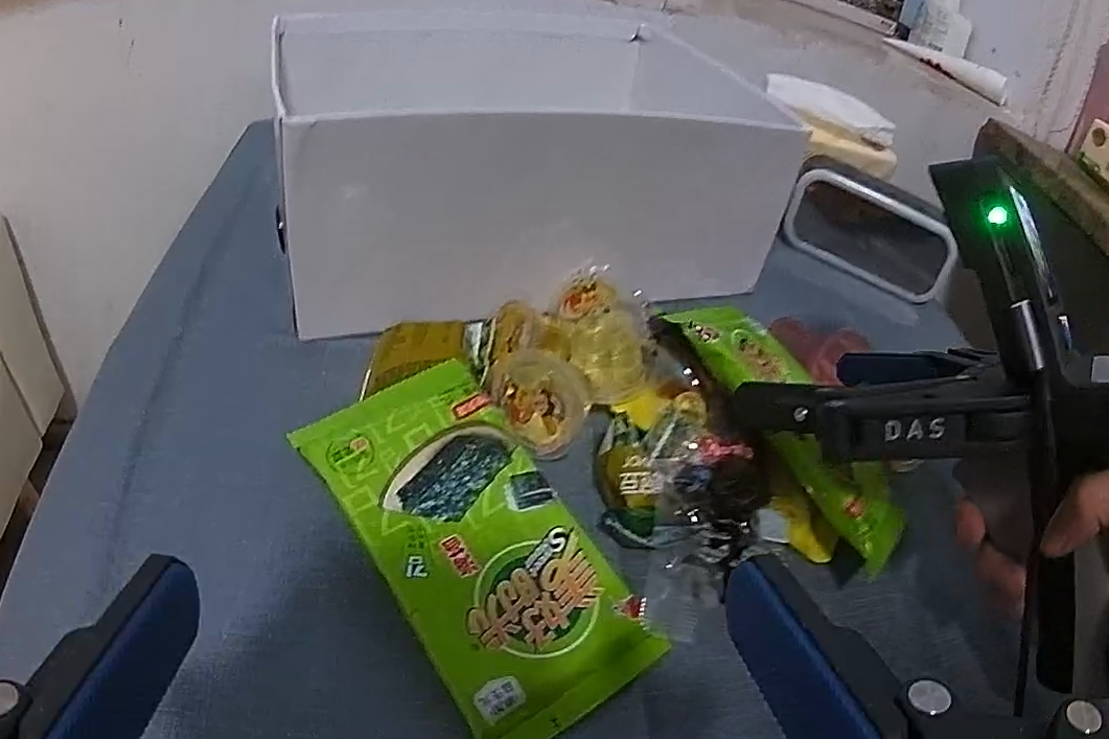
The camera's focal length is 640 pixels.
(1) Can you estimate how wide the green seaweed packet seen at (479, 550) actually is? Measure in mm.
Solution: Approx. 69 mm.
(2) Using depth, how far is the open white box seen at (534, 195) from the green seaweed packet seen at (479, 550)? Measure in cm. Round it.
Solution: Approx. 16 cm.
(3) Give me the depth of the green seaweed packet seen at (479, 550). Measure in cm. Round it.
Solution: Approx. 22 cm.
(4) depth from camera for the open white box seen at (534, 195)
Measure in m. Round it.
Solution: Approx. 0.29 m.
